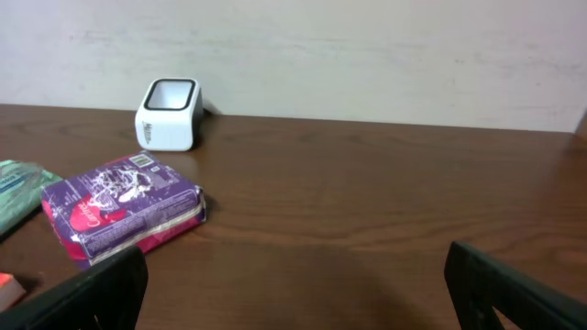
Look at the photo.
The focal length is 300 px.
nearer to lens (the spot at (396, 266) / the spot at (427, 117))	spot at (396, 266)
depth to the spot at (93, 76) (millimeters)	597
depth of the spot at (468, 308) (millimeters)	84
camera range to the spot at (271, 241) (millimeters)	324
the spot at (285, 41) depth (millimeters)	550
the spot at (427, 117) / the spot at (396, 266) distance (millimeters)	412
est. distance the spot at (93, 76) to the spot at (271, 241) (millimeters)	535
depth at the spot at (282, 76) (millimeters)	584
